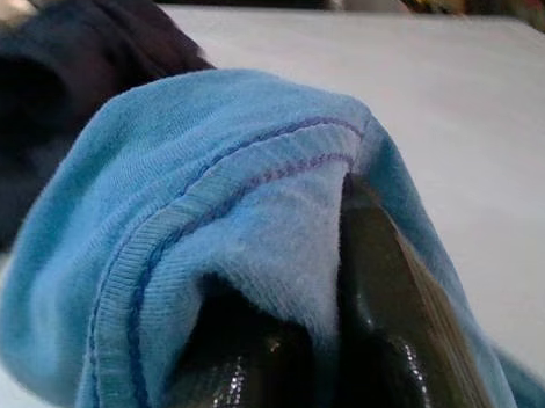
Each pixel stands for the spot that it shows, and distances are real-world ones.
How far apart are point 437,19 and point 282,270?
874 mm

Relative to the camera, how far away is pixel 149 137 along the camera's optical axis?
92mm

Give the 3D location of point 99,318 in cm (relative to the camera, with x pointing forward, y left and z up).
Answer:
(6.2, 2.2, -1.5)

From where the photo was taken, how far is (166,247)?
6.1 cm

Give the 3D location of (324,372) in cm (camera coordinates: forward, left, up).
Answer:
(6.2, -0.7, -2.2)

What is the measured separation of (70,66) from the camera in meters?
0.259

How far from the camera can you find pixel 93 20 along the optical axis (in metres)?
0.290

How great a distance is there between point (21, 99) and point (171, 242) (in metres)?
0.244

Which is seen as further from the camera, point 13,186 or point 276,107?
point 13,186

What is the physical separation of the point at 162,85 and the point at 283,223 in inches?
2.33

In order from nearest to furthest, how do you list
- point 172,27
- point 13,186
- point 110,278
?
point 110,278, point 13,186, point 172,27

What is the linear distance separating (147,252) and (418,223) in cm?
6.3

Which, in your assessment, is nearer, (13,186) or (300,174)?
(300,174)

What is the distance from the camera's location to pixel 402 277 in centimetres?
6.1

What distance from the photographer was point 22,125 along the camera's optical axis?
26.3 cm

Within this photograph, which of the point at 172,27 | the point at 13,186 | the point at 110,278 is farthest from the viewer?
the point at 172,27

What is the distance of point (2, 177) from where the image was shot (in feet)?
0.779

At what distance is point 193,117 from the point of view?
92 millimetres

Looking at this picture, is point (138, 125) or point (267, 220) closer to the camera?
point (267, 220)

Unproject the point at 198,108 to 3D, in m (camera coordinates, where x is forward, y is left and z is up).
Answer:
(0.094, 0.015, 0.019)

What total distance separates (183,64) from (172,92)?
258 mm

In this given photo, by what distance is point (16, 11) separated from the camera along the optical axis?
33.5 centimetres

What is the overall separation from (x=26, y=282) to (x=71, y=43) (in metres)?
0.212
